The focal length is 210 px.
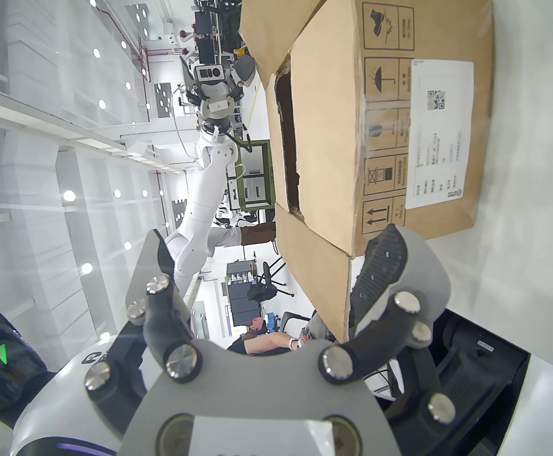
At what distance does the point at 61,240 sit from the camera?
3.781 meters

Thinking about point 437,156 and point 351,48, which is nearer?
point 351,48

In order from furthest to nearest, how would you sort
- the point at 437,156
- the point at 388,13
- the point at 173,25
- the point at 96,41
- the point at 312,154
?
the point at 173,25
the point at 96,41
the point at 312,154
the point at 437,156
the point at 388,13

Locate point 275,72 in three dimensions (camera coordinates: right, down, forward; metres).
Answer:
(0.004, -0.239, 0.320)

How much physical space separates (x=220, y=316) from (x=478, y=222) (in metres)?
6.585

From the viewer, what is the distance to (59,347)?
11.227ft

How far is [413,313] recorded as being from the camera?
0.215 ft

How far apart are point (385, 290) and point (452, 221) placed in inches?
8.25

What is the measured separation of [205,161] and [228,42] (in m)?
5.190

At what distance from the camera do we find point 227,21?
12.695 feet

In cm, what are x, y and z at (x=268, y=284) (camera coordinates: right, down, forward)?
(-8.2, 108.3, 352.5)

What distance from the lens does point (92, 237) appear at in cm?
440.5

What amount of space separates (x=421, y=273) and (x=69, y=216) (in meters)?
5.789

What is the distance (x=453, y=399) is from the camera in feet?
1.675

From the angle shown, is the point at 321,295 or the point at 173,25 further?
the point at 173,25

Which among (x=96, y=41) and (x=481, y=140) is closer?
(x=481, y=140)

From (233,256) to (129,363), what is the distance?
5.932 meters

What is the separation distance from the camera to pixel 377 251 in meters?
0.092

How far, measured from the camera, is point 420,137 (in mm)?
182

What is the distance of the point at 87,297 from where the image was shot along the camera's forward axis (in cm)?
423.5

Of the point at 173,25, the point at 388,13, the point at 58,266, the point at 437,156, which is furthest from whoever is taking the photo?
the point at 173,25

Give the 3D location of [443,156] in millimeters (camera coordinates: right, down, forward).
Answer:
(167, -64, 193)

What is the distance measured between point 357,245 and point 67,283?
5634 mm
